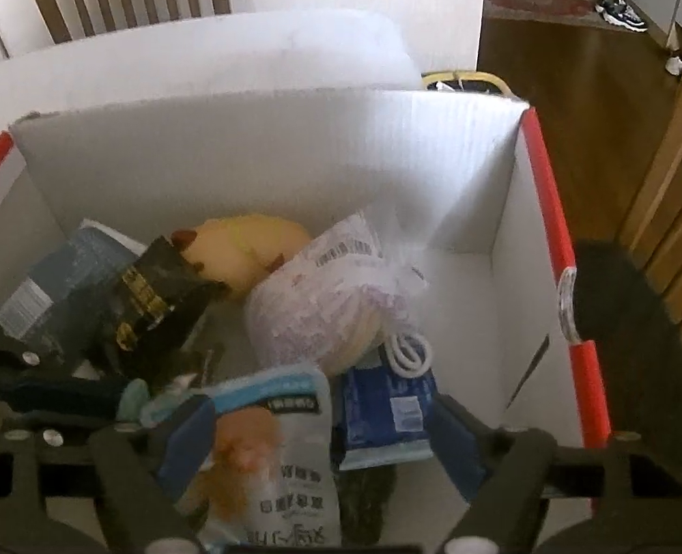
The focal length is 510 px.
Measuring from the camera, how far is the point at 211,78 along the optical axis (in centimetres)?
41.2

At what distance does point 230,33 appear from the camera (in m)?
0.459

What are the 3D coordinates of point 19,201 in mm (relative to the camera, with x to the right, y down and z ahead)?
(-174, -42, 234)

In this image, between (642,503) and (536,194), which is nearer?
(642,503)

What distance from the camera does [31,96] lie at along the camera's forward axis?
42.9cm

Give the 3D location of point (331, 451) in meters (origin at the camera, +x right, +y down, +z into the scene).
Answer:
(-0.004, 0.068, 0.189)

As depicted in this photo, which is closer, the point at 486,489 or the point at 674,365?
the point at 486,489

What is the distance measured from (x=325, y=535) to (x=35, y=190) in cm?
23.4

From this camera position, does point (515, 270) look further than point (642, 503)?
Yes

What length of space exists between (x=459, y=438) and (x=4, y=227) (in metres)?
0.242

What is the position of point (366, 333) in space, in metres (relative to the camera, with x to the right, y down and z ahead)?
(0.010, 0.022, 0.194)

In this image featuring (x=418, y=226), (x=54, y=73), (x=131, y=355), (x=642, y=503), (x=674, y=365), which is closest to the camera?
(x=642, y=503)

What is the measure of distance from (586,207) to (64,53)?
1.281m

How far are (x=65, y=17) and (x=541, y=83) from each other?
5.027ft

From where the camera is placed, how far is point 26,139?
22.5 centimetres

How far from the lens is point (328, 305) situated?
19.2 cm

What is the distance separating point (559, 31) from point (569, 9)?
253 mm

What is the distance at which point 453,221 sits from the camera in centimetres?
26.5

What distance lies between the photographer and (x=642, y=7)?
1.903 m

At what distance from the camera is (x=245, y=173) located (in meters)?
0.246

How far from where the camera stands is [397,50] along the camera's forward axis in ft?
1.401

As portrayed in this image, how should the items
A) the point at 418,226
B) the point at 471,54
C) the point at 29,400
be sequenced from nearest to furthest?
1. the point at 29,400
2. the point at 418,226
3. the point at 471,54

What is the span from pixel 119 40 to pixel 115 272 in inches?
15.34
